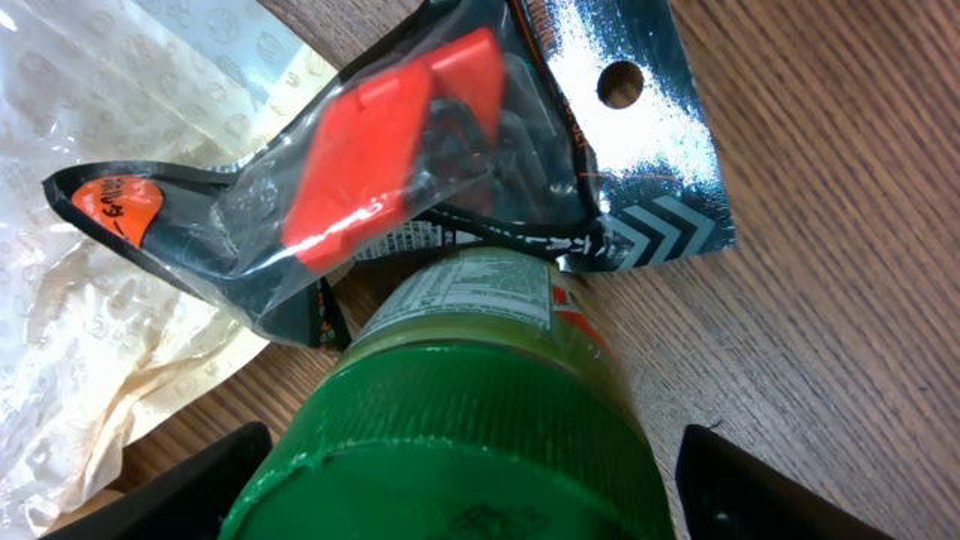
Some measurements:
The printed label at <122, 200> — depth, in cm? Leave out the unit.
10.0

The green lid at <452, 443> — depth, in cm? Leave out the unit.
5.7

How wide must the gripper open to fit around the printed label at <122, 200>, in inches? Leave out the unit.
0.5

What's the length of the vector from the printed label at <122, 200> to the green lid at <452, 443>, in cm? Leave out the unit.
9.0

